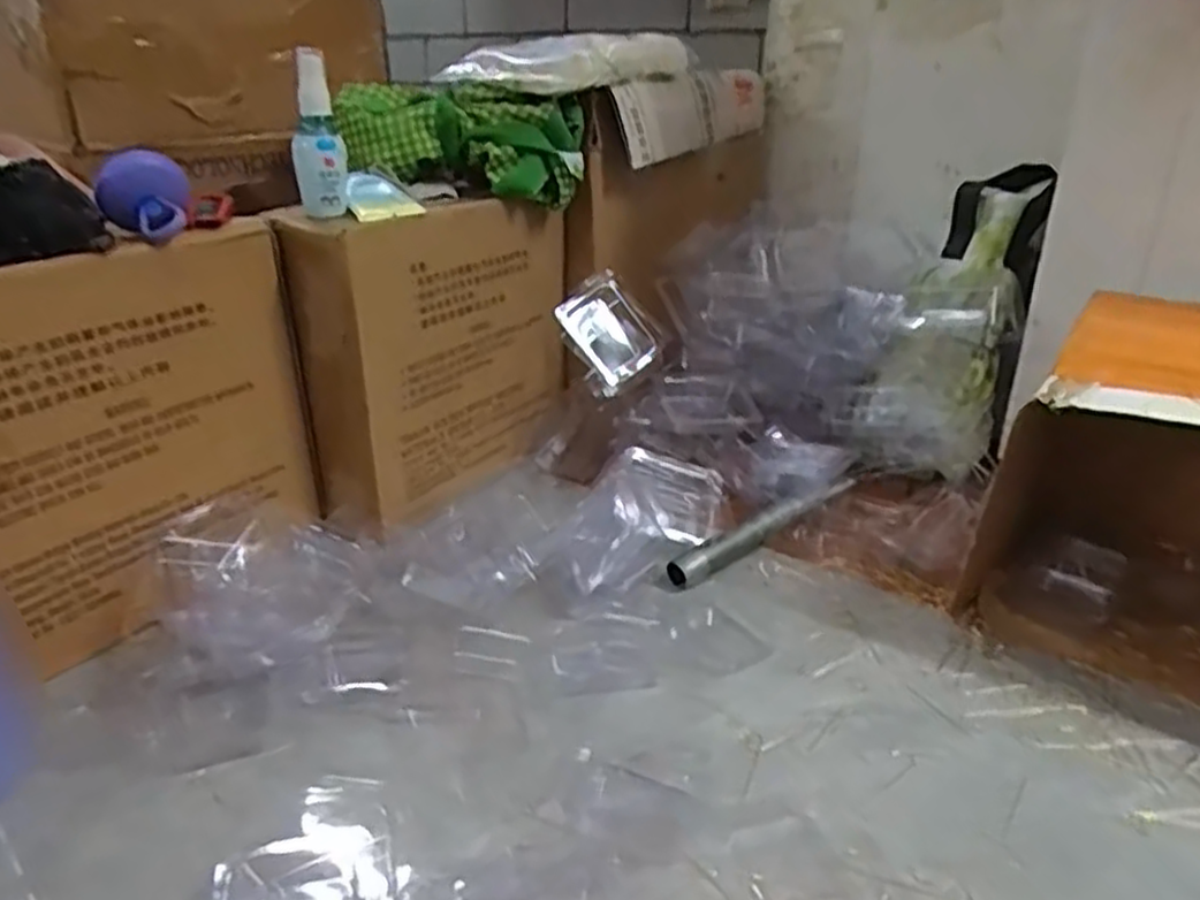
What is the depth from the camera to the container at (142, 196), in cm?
58.5
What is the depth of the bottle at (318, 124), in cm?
65.2
